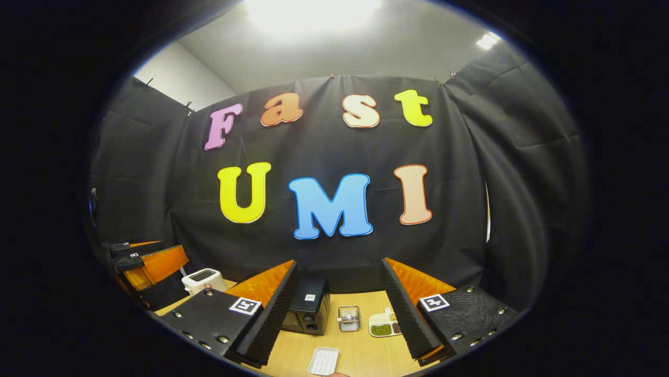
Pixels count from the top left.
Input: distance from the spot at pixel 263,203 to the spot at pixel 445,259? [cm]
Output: 91.9 centimetres
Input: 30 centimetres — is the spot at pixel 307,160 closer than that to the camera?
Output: No
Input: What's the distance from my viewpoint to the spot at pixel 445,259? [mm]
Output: 626 millimetres
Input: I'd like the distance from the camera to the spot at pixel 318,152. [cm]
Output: 73.1 centimetres
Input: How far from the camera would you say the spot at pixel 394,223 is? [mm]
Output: 677 millimetres
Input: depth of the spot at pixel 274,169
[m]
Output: 0.722 metres
